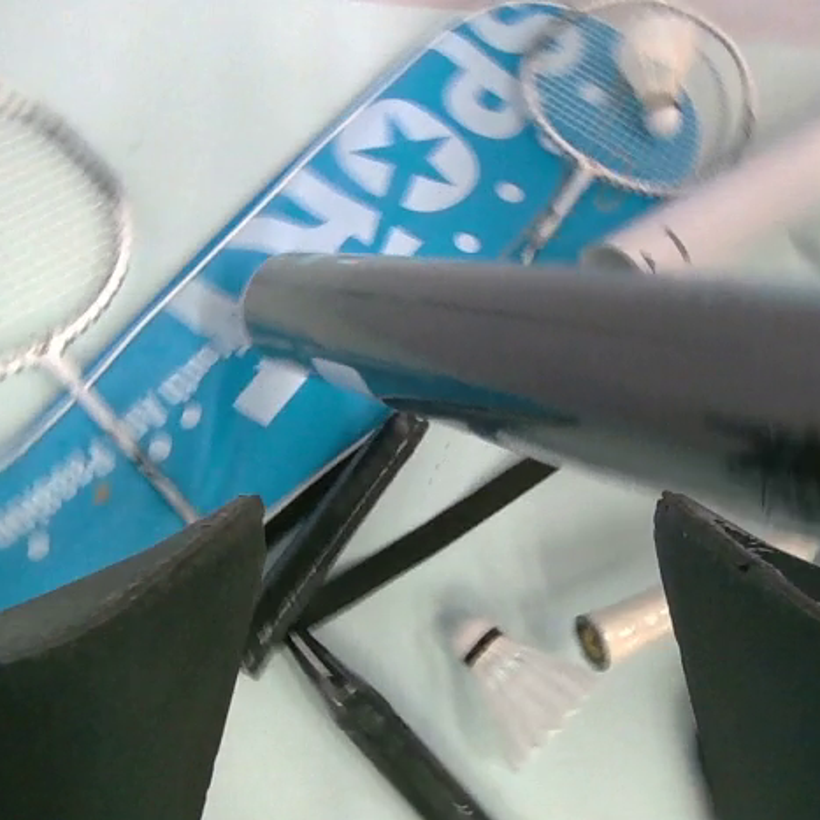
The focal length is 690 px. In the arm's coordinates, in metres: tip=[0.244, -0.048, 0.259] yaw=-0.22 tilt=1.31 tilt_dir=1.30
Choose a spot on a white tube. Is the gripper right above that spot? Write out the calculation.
White tube: pixel (776, 185)
Spot straight below the gripper: (372, 646)
Offset right in the image ≈ 0.258 m
Offset up in the image ≈ 0.305 m
Image right, in the arm's axes = (cos(yaw), sin(yaw)) = (cos(-0.22), sin(-0.22)) = (0.976, -0.218)
Image up, in the arm's axes = (-sin(yaw), cos(yaw)) = (0.218, 0.976)
Move = offset right × image right + offset up × image up = 0.258 × (0.976, -0.218) + 0.305 × (0.218, 0.976) = (0.318, 0.241) m
Target = tip + move = (0.244, -0.048) + (0.318, 0.241) = (0.562, 0.193) m
Distance to move = √(0.318² + 0.241²) = 0.399 m
Lined up (within 0.02 m)? 0.399 ≥ 0.02, so no
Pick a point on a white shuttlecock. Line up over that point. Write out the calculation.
White shuttlecock: pixel (531, 689)
Spot straight below the gripper: (372, 646)
Offset right in the image ≈ 0.085 m
Offset up in the image ≈ -0.022 m
Image right, in the arm's axes = (cos(yaw), sin(yaw)) = (cos(-0.22), sin(-0.22)) = (0.976, -0.218)
Image up, in the arm's axes = (-sin(yaw), cos(yaw)) = (0.218, 0.976)
Move = offset right × image right + offset up × image up = 0.085 × (0.976, -0.218) + (-0.022) × (0.218, 0.976) = (0.078, -0.040) m
Target = tip + move = (0.244, -0.048) + (0.078, -0.040) = (0.322, -0.088) m
Distance to move = √(0.078² + (-0.040)²) = 0.088 m
Lined up already (within 0.02 m)? 0.088 ≥ 0.02, so no
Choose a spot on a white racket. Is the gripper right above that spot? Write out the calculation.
White racket: pixel (16, 236)
Spot straight below the gripper: (372, 646)
Offset right in the image ≈ -0.234 m
Offset up in the image ≈ 0.238 m
Image right, in the arm's axes = (cos(yaw), sin(yaw)) = (cos(-0.22), sin(-0.22)) = (0.976, -0.218)
Image up, in the arm's axes = (-sin(yaw), cos(yaw)) = (0.218, 0.976)
Move = offset right × image right + offset up × image up = -0.234 × (0.976, -0.218) + 0.238 × (0.218, 0.976) = (-0.176, 0.283) m
Target = tip + move = (0.244, -0.048) + (-0.176, 0.283) = (0.068, 0.235) m
Distance to move = √((-0.176)² + 0.283²) = 0.333 m
Lined up (within 0.02 m)? 0.333 ≥ 0.02, so no
